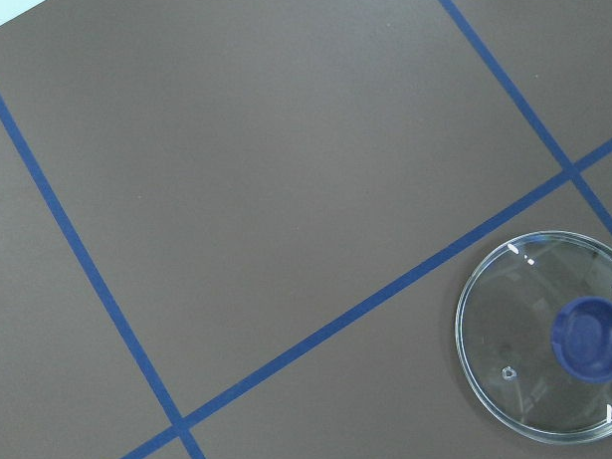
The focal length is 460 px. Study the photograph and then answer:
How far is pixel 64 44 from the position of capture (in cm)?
42.6

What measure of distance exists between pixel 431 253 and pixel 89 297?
29.6cm

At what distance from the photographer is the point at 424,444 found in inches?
14.84

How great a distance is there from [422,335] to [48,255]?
32.8 cm

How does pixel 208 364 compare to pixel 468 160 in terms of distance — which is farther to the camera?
pixel 468 160

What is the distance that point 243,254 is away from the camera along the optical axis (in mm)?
399

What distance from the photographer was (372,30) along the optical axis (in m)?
0.43

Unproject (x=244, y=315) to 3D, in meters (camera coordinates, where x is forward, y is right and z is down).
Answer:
(0.391, -0.052, 0.073)

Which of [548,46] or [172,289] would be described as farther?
[548,46]

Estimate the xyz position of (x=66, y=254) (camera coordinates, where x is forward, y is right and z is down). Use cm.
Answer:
(39.9, -20.7, 2.2)

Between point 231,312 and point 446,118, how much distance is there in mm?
256

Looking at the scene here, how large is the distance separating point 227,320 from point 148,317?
67mm

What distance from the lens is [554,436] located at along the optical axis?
1.234 feet

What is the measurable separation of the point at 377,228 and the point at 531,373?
17.7 centimetres

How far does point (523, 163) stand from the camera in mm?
411

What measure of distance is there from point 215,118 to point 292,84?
0.250 feet

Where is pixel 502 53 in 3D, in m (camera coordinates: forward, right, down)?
(0.426, 0.180, -0.162)

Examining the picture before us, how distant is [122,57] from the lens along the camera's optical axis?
0.42 meters

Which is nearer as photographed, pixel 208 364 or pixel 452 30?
pixel 208 364

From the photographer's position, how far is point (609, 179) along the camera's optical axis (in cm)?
40.9

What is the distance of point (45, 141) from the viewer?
413mm
